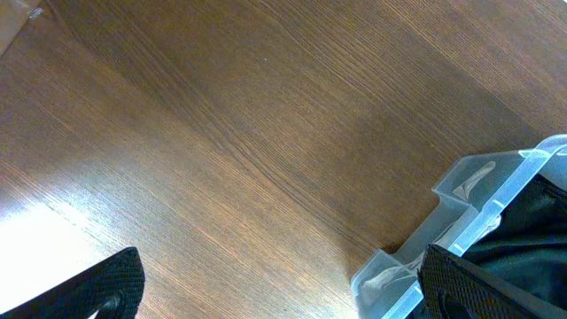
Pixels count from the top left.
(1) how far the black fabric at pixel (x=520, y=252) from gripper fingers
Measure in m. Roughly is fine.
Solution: I estimate 0.42 m.
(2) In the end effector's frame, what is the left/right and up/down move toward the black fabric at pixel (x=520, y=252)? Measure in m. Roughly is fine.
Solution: It's 0.31 m right and 0.20 m down in the gripper's frame.
